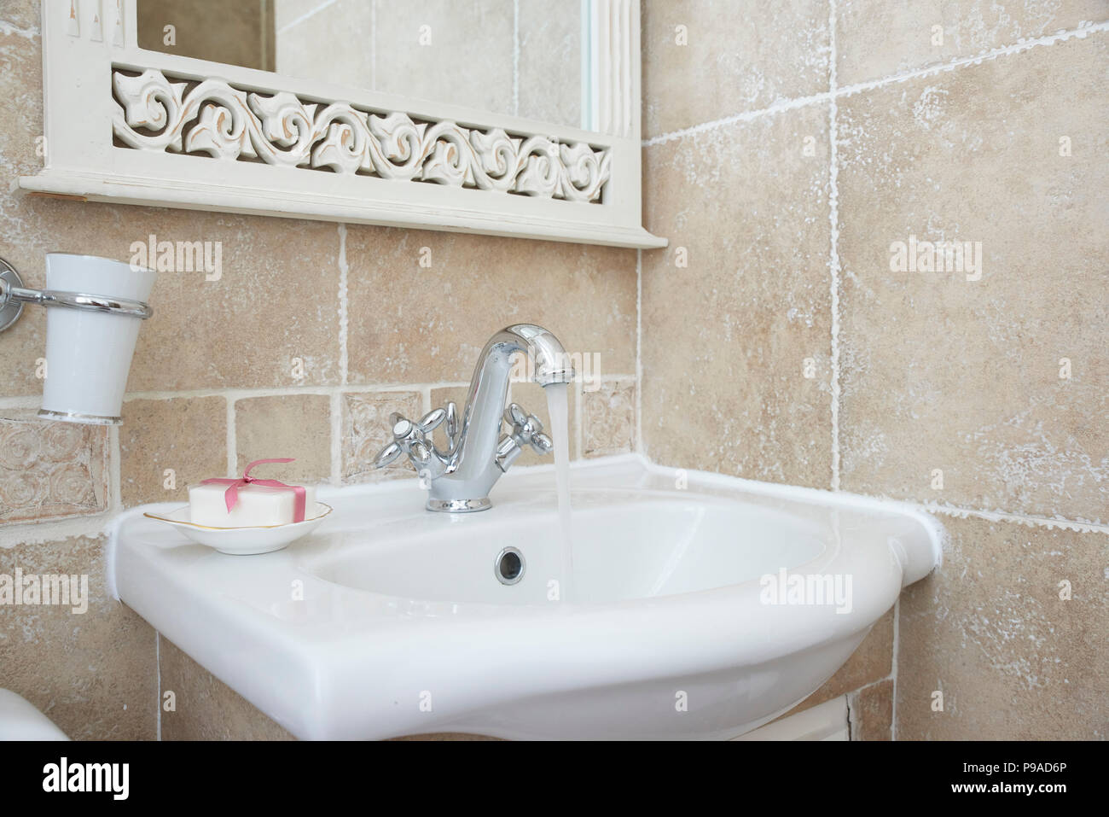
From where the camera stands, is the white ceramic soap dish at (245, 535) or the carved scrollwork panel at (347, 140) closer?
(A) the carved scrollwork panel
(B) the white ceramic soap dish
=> B
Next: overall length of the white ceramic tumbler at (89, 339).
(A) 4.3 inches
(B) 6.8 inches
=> A
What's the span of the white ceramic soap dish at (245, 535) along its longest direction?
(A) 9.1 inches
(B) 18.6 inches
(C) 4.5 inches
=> C
